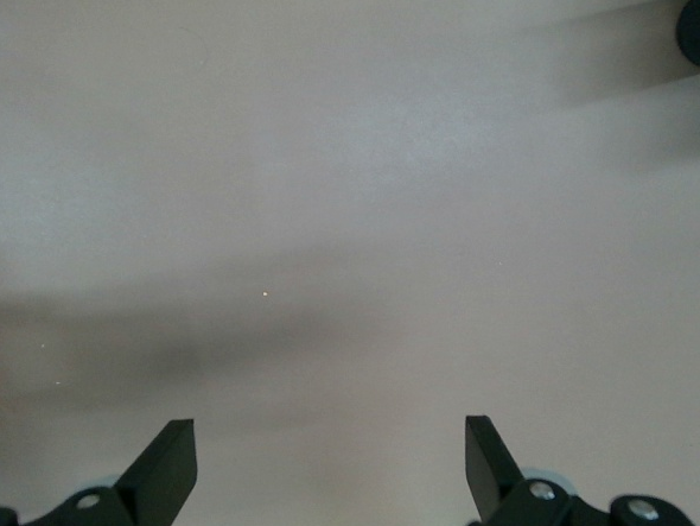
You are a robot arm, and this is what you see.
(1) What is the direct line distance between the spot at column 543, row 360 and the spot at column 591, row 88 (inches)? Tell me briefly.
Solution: About 14 inches apart.
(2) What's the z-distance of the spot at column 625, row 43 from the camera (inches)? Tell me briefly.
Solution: About 21 inches from the camera.
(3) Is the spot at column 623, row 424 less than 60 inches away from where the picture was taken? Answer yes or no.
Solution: Yes.
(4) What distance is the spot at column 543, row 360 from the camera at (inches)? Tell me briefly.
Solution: About 24 inches from the camera.
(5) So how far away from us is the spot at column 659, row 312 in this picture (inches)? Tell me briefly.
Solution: Depth: 24 inches.
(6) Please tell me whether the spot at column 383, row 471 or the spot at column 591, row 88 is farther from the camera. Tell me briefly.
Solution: The more distant is the spot at column 383, row 471.
